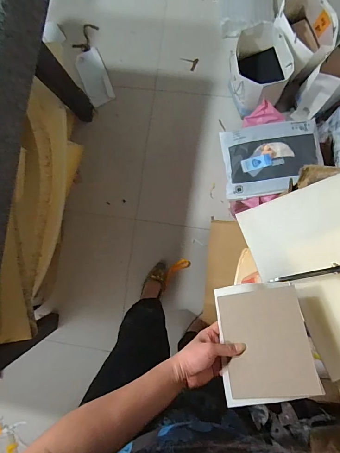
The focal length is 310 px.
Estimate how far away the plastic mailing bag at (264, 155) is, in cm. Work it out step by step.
Edges: (224, 166), (320, 150)
Actual span ≈ 31.9 cm
Span in the image = sqrt((320 - 224)^2 + (166 - 150)^2) = 97 px
Depth = focal length * actual span / span in the image = 310 * 31.9 / 97 = 101.9 cm
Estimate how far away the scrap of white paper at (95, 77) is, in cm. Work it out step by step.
Edges: (84, 51), (104, 104)
Actual span ≈ 25.4 cm
Span in the image = sqrt((104 - 84)^2 + (104 - 51)^2) = 57 px
Depth = focal length * actual span / span in the image = 310 * 25.4 / 57 = 138.1 cm
